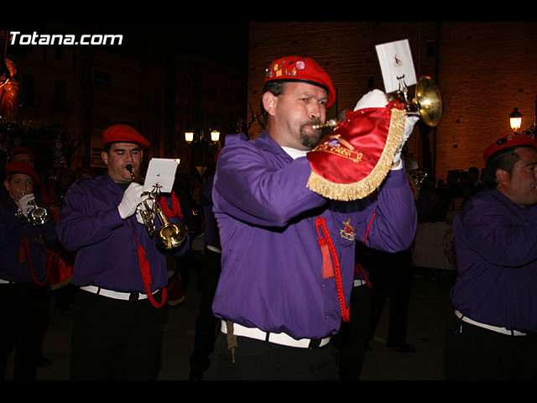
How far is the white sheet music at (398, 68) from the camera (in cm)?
176.9
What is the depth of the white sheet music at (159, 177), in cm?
383.8
